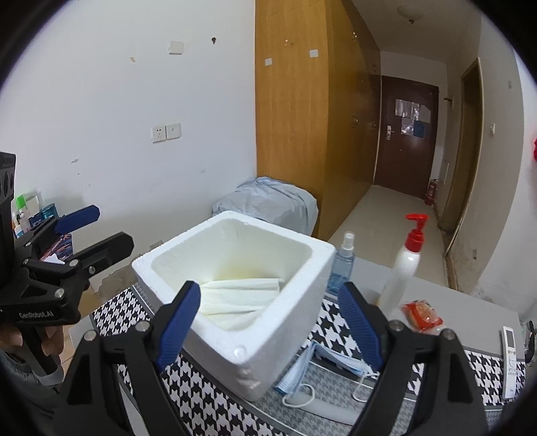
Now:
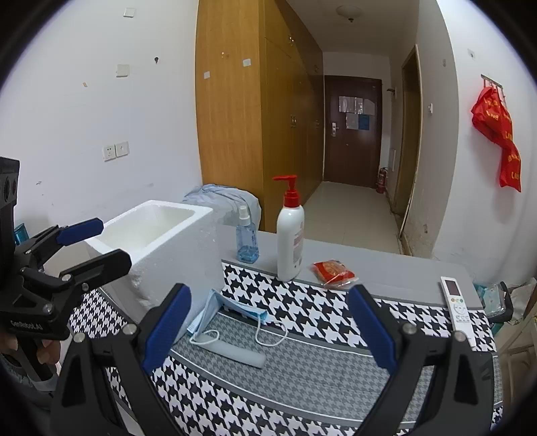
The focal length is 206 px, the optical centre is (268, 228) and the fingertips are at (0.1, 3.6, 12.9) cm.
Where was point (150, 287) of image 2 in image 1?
[260, 370]
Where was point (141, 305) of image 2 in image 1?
[239, 383]
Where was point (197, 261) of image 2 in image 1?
[307, 313]
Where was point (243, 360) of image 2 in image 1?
[339, 419]
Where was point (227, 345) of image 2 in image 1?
[322, 403]
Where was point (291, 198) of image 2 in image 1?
[416, 241]
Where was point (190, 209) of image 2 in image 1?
[306, 244]
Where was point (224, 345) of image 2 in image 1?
[319, 405]
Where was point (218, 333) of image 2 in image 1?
[311, 388]
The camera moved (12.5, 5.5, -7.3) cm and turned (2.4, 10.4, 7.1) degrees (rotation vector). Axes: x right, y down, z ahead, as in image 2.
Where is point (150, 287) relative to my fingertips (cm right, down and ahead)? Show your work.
In image 1: (260, 370)
Lens distortion: too large to triangulate
Depth by eye ≈ 21.1 cm
Right of the camera ≈ -14.3 cm
Down from the camera ≈ 7.2 cm
From the fingertips = (right, down, depth) − fingertips = (-14.3, 7.2, 21.1) − (0.1, 3.6, 12.9) = (-14.4, 3.6, 8.2) cm
Between the fingers? no
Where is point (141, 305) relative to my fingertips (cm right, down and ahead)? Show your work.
In image 1: (239, 383)
Lens distortion: too large to triangulate
Depth by eye ≈ 20.9 cm
Right of the camera ≈ -16.0 cm
Down from the camera ≈ 9.6 cm
From the fingertips = (right, down, depth) − fingertips = (-16.0, 9.6, 20.9) − (0.1, 3.6, 12.9) = (-16.1, 6.0, 8.0) cm
Between the fingers? no
